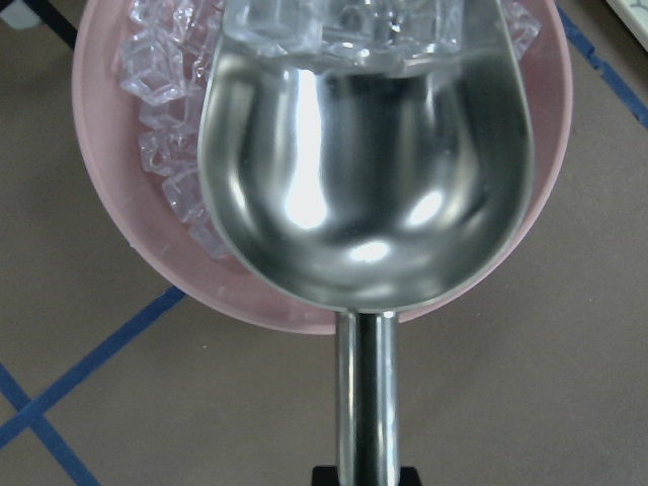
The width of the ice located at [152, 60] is 1.0 in.
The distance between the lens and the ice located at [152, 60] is 8.2 in.
